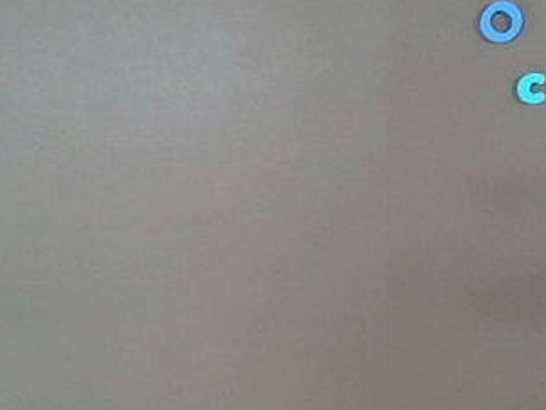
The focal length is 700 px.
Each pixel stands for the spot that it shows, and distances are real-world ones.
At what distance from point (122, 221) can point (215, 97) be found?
139mm

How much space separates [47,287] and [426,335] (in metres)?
0.347

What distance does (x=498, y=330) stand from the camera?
1.930 feet

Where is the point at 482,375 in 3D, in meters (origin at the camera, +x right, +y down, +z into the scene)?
(0.185, 0.150, 0.596)

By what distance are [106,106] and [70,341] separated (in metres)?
0.218

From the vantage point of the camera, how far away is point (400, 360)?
0.607m

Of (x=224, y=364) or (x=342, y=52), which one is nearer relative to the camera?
(x=342, y=52)

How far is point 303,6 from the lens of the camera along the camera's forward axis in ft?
1.902

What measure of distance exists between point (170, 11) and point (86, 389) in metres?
0.352

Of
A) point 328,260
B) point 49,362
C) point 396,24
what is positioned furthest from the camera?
point 49,362

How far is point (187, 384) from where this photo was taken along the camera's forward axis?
0.644 m

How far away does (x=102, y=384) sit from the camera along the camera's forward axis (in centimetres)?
65.8

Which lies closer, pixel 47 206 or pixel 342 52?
pixel 342 52

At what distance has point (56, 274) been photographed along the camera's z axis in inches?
25.60

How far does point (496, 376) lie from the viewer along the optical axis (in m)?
0.594

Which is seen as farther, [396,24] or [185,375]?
[185,375]

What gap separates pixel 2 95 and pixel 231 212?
0.745 ft

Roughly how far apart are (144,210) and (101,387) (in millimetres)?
174

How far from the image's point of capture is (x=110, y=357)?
0.653 m

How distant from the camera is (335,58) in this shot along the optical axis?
1.906 ft

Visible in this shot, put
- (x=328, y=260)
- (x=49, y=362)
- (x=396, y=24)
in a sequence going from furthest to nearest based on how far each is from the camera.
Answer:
1. (x=49, y=362)
2. (x=328, y=260)
3. (x=396, y=24)

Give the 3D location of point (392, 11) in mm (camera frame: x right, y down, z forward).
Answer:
(99, -159, 568)

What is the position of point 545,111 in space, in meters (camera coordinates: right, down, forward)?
(0.225, -0.077, 0.557)
